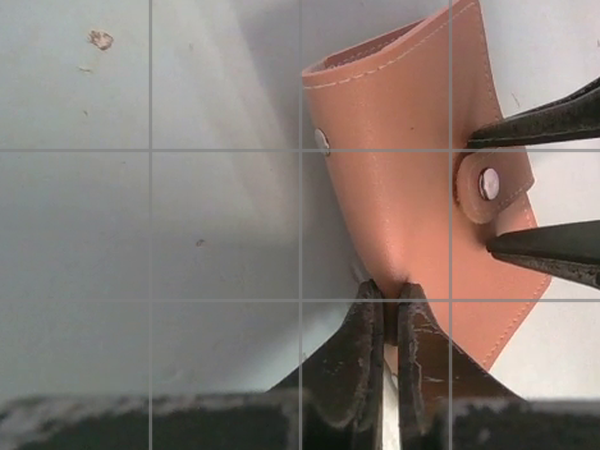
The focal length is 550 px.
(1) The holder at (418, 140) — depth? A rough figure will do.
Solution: 13 centimetres
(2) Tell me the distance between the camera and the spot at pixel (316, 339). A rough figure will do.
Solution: 15 centimetres
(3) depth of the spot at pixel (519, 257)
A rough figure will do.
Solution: 15 centimetres
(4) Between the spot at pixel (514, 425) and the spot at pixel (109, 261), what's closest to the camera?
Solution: the spot at pixel (514, 425)
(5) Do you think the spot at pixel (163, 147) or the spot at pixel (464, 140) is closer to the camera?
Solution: the spot at pixel (163, 147)
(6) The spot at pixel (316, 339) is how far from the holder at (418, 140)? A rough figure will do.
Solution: 6 centimetres
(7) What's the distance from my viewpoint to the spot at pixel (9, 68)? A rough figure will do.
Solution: 11 centimetres
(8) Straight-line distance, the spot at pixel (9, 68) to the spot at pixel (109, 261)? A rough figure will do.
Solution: 4 centimetres
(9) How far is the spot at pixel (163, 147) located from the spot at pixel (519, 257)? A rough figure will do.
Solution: 10 centimetres
